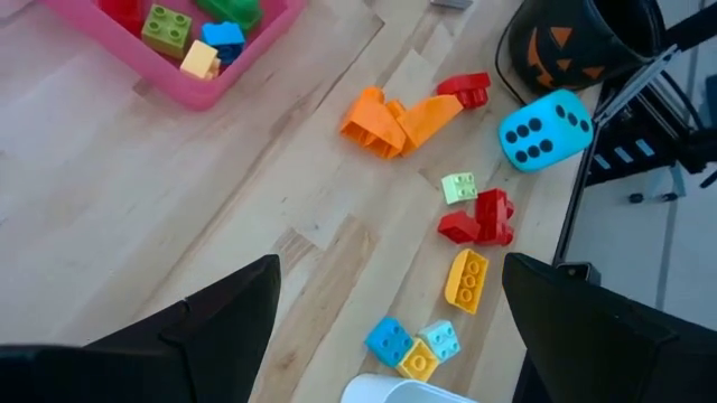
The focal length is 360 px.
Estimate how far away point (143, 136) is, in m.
0.30
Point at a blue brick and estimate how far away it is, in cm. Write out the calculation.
Location: (389, 341)
Edge pixels: (375, 326), (403, 355)
Apparent span = sqrt((403 - 375)**2 + (355 - 326)**2) = 40 px
Physical span ~ 3.7 cm
Distance = focal length * physical span / apparent span = 360 * 3.7 / 40 = 33.3 cm
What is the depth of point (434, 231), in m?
0.41
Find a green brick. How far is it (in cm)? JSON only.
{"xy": [168, 24], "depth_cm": 30.8}
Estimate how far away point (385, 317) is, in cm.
35.1
